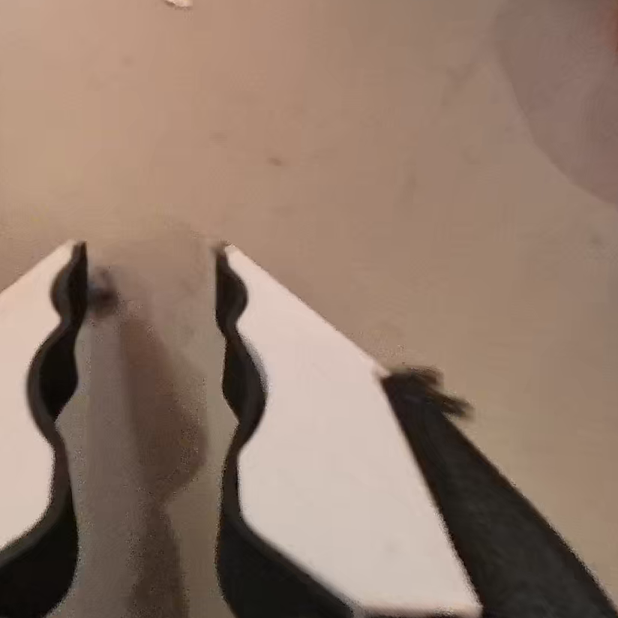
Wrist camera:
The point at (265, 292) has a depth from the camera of 11.6 cm.
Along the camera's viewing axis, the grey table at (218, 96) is 17.2 cm out.
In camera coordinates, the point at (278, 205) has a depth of 17.6 cm.
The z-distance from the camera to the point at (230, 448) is 16.9 cm.
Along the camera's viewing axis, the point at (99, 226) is 16.5 cm out.
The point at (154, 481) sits 17.0 cm from the camera.
